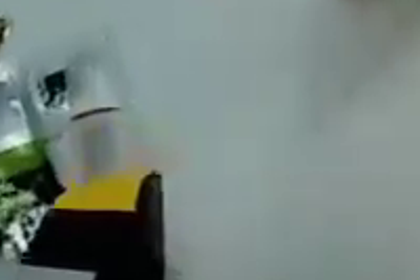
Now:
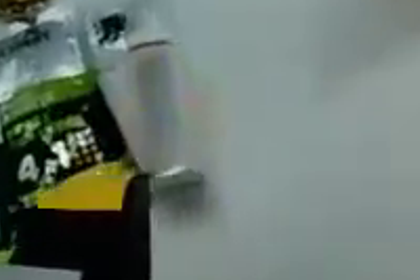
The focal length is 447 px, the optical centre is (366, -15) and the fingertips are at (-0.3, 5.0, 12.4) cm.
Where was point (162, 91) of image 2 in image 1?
[106, 166]
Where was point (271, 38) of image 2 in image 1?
[230, 88]
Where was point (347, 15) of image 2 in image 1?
[313, 52]
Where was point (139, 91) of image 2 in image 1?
[85, 166]
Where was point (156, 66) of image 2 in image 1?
[100, 137]
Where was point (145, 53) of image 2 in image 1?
[89, 122]
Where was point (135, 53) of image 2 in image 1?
[79, 122]
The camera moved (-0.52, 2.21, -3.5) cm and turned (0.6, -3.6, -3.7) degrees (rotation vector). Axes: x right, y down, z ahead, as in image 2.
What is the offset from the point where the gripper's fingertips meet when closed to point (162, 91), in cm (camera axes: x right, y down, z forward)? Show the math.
In image 1: (106, 166)
Lens distortion: too large to triangulate
Depth by eye ≈ 20.8 cm
Right of the camera ≈ -10.6 cm
Down from the camera ≈ 5.4 cm
Offset = (right, down, depth) - fingertips = (-10.6, 5.4, 20.8) - (-0.3, 5.0, 12.4) = (-10.3, 0.4, 8.4) cm
Between the fingers? no
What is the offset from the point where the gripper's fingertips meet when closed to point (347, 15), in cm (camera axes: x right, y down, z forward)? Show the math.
In image 1: (313, 52)
Lens distortion: small
With the camera's turn undone = (313, 52) rotated by (-0.6, 3.6, 3.7) degrees = (337, 54)
Shift in y = 54 - 15 = 39 px
Pixels from centre = 54 - (-15) = 69 px
Depth = (focal length · move down - pixels from centre · move ahead) / shift = (447 · 2.21 - 69 · (-3.5)) / 39 = (987.87 - (-241.5)) / 39 = 1229.37 / 39 = 31.5 cm
Right of the camera = (x - centre x) · depth / focal length = (347 - 366) · 31.5 / 447 = -1.3 cm
Down from the camera = (y - centre y) · depth / focal length = (15 - (-15)) · 31.5 / 447 = 2.1 cm
Offset = (right, down, depth) - fingertips = (-1.3, 2.1, 31.5) - (-0.3, 5.0, 12.4) = (-1.0, -2.9, 19.1) cm
Between the fingers? no
